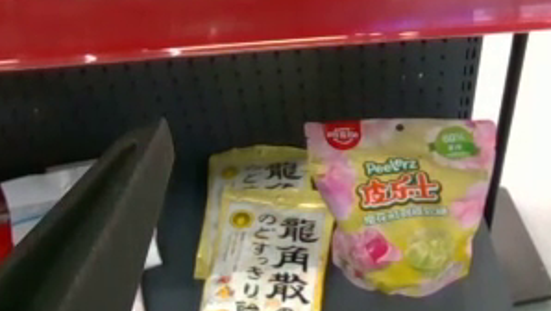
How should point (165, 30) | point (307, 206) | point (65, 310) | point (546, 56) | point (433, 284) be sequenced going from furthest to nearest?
point (546, 56) > point (307, 206) > point (433, 284) > point (165, 30) > point (65, 310)

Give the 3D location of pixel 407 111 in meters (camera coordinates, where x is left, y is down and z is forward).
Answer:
(-0.178, -0.057, 0.799)

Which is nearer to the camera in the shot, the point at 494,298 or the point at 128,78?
the point at 494,298

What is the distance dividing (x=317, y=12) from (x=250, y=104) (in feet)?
1.562

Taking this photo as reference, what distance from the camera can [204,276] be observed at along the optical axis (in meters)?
0.692

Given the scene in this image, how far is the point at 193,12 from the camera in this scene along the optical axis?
0.314 meters

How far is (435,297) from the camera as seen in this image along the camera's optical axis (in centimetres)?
65.5

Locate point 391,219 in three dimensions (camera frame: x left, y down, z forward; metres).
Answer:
(-0.117, 0.064, 0.601)

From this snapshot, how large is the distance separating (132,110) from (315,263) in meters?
0.302

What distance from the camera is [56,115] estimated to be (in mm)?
789

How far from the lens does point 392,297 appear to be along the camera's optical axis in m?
0.658

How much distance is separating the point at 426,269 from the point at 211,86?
13.34 inches

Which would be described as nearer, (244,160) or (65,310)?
(65,310)

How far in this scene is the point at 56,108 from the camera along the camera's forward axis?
0.782 meters

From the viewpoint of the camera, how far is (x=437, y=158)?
554mm

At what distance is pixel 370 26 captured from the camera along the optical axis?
1.033 feet

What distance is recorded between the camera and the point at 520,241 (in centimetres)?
127.8

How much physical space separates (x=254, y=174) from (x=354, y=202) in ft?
0.679

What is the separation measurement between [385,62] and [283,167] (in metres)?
0.185

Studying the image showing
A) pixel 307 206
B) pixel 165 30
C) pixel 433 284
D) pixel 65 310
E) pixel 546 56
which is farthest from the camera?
pixel 546 56

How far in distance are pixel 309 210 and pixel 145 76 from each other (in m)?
0.250

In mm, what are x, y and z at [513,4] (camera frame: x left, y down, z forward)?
(-127, -81, 314)
